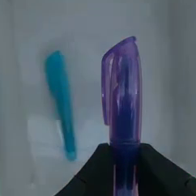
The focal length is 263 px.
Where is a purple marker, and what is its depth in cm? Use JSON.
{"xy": [122, 110], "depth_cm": 9.5}
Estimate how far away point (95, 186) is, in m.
0.069
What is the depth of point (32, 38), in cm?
20.4
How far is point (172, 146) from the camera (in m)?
0.235
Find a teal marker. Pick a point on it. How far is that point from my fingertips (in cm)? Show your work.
Where the fingertips would meet: at (126, 158), depth ≈ 11.0 cm
Teal marker: at (61, 102), depth ≈ 21.3 cm
Ahead = object depth - fingertip depth = 21.3 - 11.0 = 10.3 cm
Right of the fingertips ≈ -4.4 cm
Down from the fingertips ≈ -2.7 cm
Total distance = sqrt(ahead^2 + right^2 + down^2) = sqrt(10.3^2 + (-4.4)^2 + (-2.7)^2) = 11.5 cm
